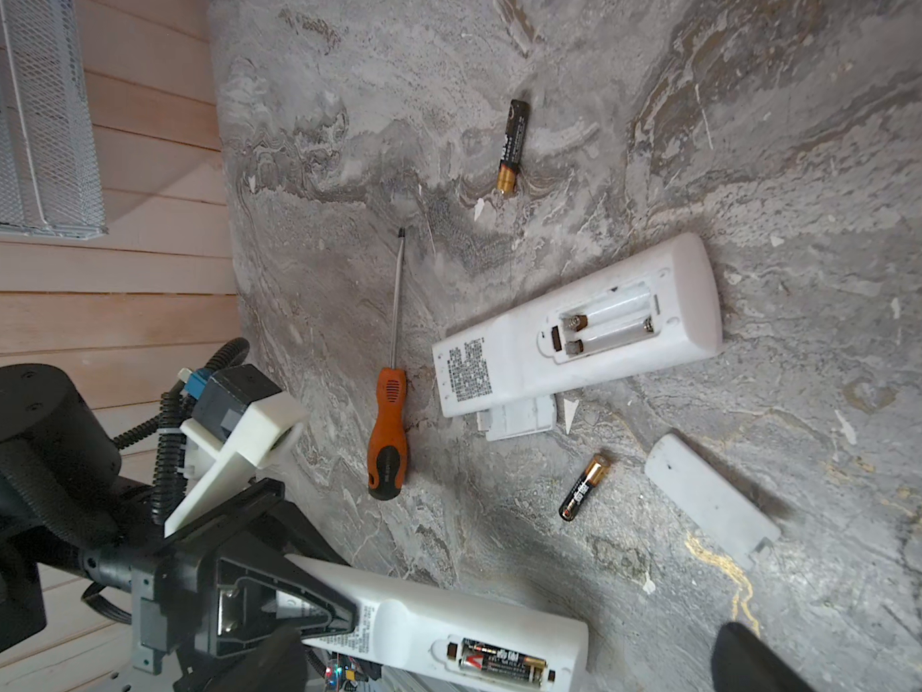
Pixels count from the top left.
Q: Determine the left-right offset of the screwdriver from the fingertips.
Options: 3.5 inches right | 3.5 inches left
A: 3.5 inches left
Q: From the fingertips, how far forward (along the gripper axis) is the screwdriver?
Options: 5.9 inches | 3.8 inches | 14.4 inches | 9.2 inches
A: 9.2 inches
